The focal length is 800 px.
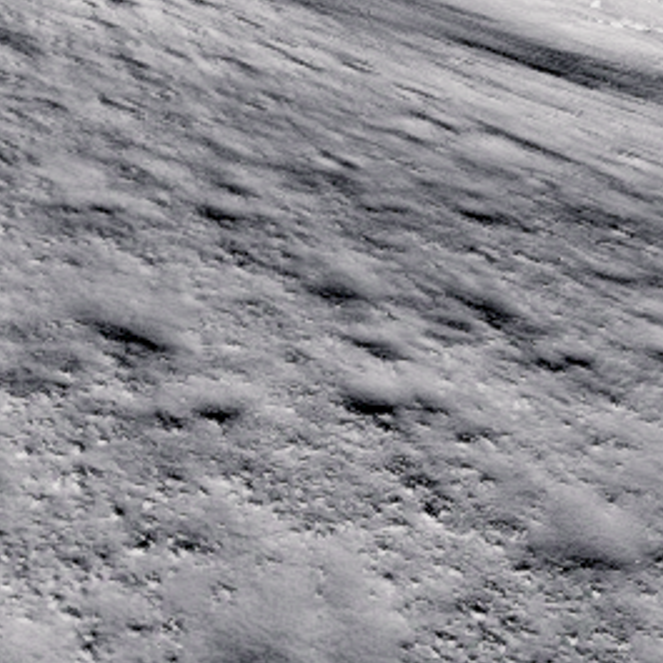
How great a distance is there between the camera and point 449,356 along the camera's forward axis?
324 inches

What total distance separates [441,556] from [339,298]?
3770mm

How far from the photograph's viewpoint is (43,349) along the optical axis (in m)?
7.12

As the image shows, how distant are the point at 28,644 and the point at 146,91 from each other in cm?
1153

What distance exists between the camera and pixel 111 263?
28.5 ft

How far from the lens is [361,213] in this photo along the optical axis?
444 inches

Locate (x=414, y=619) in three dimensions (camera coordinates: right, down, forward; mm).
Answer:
(548, 1792, 5251)

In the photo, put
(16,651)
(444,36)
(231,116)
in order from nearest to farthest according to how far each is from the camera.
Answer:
(16,651) → (231,116) → (444,36)

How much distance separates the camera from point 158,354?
7.36 m

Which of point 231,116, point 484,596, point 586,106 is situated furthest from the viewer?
point 586,106

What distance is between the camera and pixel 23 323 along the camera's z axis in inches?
291

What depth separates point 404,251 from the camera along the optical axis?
1043 cm

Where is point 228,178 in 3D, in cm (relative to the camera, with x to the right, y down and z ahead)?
(-143, -223, 1145)

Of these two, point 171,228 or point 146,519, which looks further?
point 171,228

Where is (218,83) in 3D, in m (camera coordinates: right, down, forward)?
(-2.20, -5.01, 15.80)

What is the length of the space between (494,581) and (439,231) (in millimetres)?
6470

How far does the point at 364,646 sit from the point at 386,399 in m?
2.69

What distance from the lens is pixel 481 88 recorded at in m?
21.6

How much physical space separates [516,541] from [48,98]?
10512 mm

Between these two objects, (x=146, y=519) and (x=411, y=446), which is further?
(x=411, y=446)

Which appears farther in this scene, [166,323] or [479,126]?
[479,126]

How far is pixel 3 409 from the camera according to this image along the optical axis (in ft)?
20.9

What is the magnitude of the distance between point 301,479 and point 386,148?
30.5 feet
